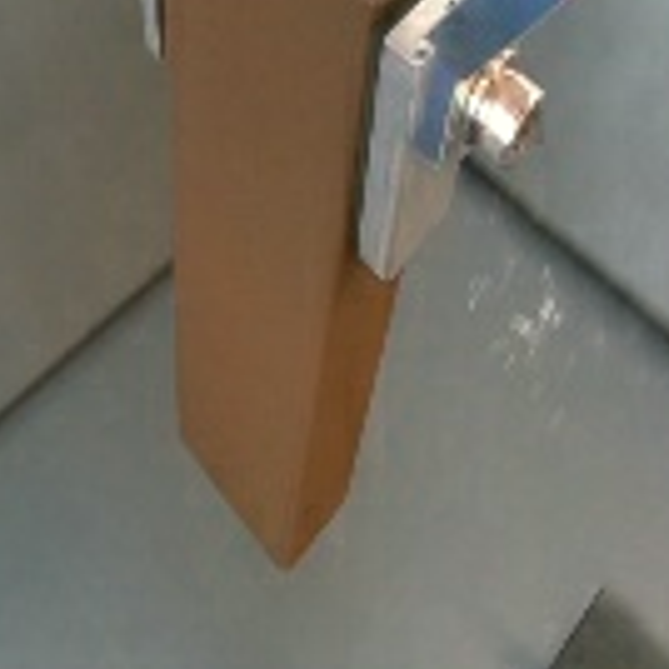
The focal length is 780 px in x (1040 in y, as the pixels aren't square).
depth reading for pixel (576, 536) (meters): 0.335
lens-to-pixel (137, 641) distance (meters): 0.295
sensor-to-pixel (212, 386) distance (meters): 0.202
viewer distance to pixel (516, 441) (meters): 0.351
pixel (117, 431) depth (meters): 0.330
